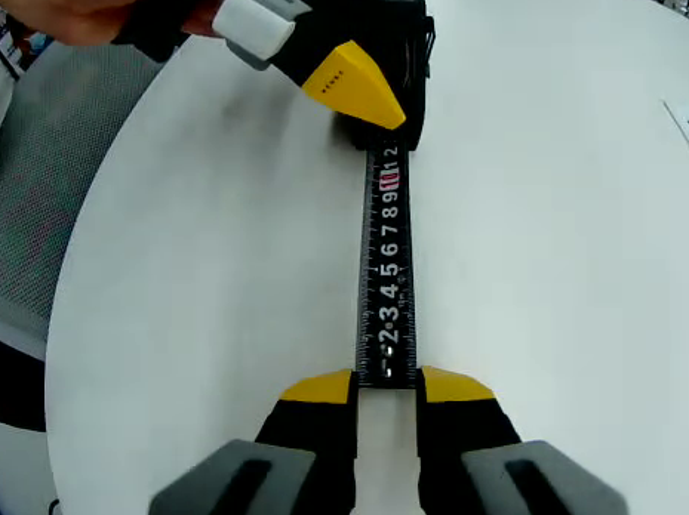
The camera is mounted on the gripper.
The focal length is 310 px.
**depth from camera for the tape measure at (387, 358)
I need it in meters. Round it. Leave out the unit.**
0.11

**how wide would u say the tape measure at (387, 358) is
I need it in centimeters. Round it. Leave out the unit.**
2

